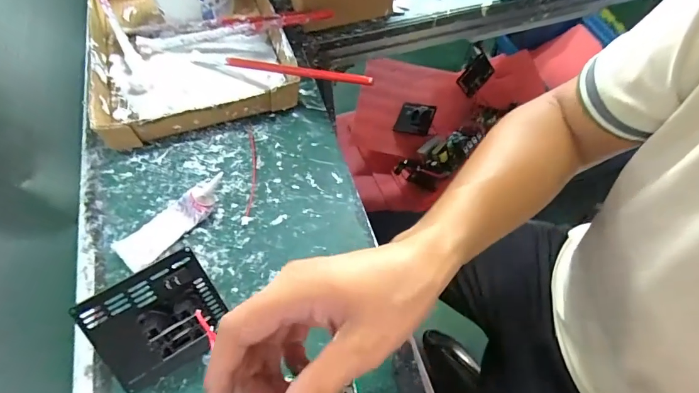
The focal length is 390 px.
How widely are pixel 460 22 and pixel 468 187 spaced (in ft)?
1.419

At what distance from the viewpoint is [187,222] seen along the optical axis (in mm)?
409

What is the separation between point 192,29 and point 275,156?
25.7cm

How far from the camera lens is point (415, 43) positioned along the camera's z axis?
0.624m

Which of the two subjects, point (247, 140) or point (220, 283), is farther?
point (247, 140)

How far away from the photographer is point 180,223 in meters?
0.409

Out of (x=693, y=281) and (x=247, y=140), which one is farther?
(x=247, y=140)

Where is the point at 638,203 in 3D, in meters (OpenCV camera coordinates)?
(0.222, 0.005, 0.287)

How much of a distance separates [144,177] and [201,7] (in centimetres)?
27.1

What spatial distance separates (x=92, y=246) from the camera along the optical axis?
401 millimetres

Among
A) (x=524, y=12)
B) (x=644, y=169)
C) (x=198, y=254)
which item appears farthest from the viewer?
(x=524, y=12)

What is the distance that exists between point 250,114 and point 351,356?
0.365 metres

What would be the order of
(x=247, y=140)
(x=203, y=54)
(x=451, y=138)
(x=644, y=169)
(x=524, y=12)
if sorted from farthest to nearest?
(x=451, y=138) → (x=524, y=12) → (x=203, y=54) → (x=247, y=140) → (x=644, y=169)

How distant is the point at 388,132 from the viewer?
1024mm

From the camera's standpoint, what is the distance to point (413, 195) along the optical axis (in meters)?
0.999

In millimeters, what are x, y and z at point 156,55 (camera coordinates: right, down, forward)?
(-269, -197, 552)

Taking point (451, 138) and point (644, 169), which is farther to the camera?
point (451, 138)

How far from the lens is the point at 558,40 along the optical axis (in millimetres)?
1318

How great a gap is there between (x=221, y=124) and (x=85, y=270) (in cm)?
21.2

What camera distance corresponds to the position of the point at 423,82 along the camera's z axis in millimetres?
1026

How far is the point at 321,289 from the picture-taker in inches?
7.58

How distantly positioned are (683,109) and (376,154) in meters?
0.792

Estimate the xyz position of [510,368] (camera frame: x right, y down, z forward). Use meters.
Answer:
(0.197, 0.211, 0.460)
